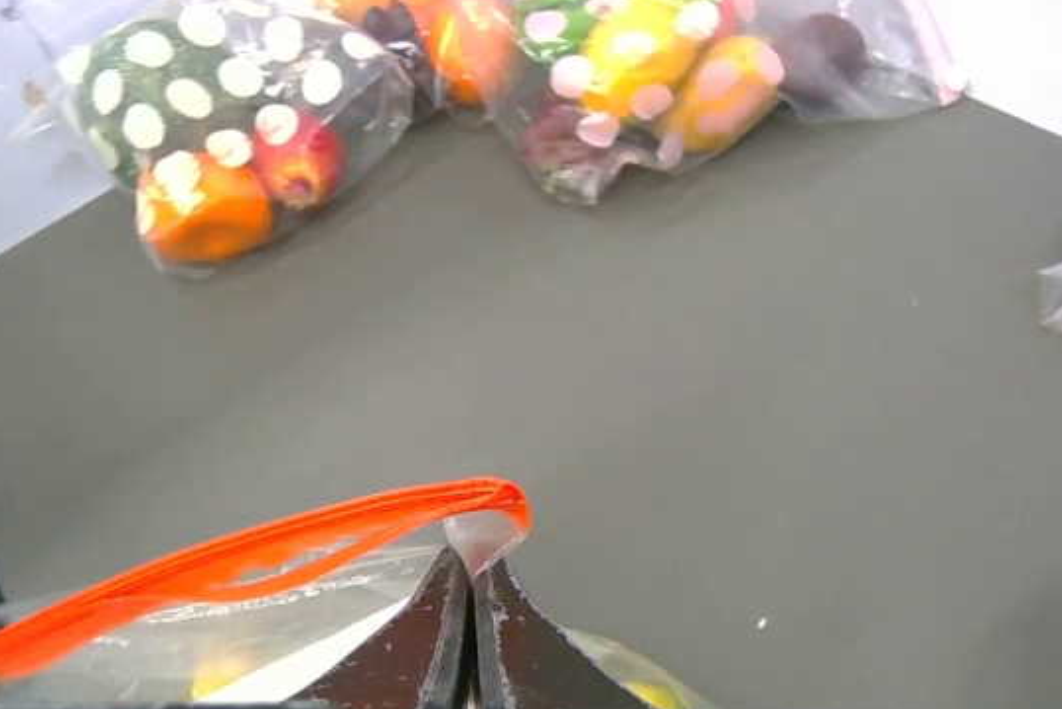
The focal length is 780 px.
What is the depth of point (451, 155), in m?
0.58
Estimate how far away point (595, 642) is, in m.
0.38
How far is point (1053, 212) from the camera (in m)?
0.48
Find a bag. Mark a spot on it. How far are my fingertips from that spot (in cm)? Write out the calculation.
Where the fingertips would meet: at (473, 560), depth ≈ 14.9 cm
Bag: at (654, 72), depth ≈ 46.0 cm
Ahead = object depth - fingertip depth = 46.0 - 14.9 = 31.1 cm
Right of the fingertips ≈ 10.0 cm
Down from the fingertips ≈ -24.9 cm
Straight-line distance = sqrt(ahead^2 + right^2 + down^2) = sqrt(31.1^2 + 10.0^2 + (-24.9)^2) = 41.1 cm
